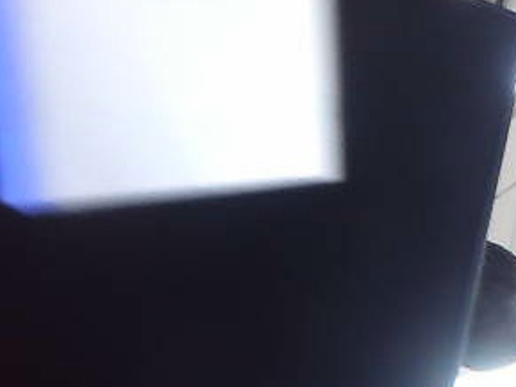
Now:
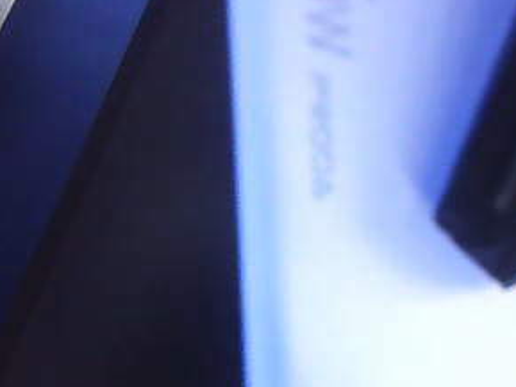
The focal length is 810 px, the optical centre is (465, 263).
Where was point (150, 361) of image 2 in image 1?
out of view
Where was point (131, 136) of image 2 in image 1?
out of view
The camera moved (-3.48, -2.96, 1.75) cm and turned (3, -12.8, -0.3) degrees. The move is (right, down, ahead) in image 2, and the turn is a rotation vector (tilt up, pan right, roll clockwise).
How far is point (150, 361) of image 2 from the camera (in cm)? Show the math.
In image 1: out of view, so can't triangulate
Depth ≈ 40.2 cm
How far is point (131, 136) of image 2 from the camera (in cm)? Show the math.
In image 1: out of view, so can't triangulate
Depth ≈ 43.5 cm
